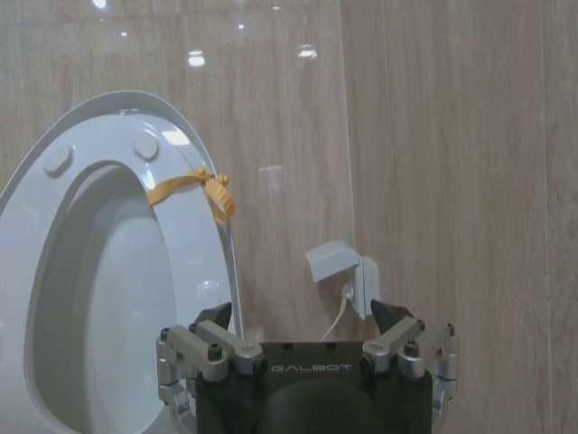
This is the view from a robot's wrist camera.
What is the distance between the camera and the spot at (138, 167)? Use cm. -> 43.2
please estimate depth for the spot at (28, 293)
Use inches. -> 15.6
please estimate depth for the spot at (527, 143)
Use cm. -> 29.1
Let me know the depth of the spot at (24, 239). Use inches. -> 16.1
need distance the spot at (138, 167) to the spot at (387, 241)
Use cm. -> 49.6
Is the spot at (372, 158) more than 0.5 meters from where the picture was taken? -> Yes.
